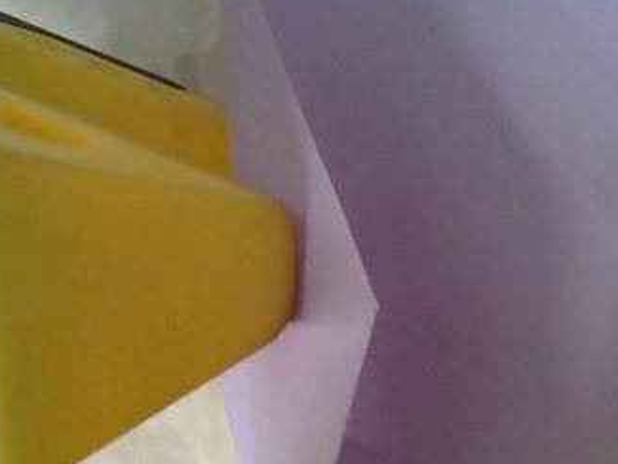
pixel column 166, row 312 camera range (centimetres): 7.5
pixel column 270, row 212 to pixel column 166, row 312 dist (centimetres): 1.7
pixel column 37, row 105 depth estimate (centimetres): 8.2
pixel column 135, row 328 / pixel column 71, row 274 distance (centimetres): 0.9
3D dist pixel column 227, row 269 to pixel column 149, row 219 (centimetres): 1.1
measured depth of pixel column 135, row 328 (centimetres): 7.3
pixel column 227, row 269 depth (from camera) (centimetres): 8.0
